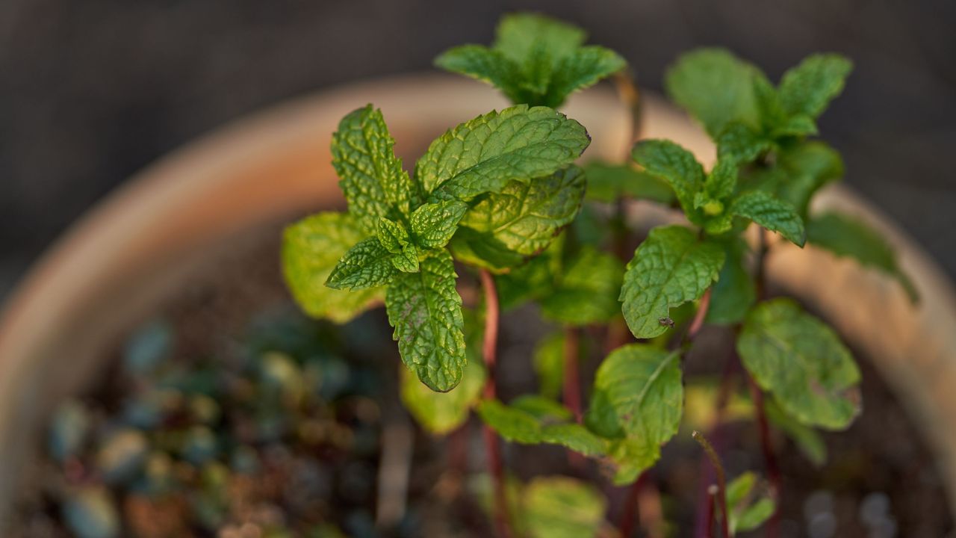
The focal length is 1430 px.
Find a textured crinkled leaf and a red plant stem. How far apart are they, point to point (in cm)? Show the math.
Textured crinkled leaf: pixel (500, 152), depth ~ 26.1 cm
Red plant stem: pixel (490, 394), depth ~ 30.7 cm
Offset in the image plane ~ 4.8 cm
Depth offset = 30.7 - 26.1 = 4.6 cm
Distance = sqrt(offset in the image plane**2 + depth offset**2) = sqrt(4.8**2 + 4.6**2) = 6.6 cm
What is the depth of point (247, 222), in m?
0.44
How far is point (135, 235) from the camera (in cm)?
41.3
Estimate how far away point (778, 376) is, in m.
0.29
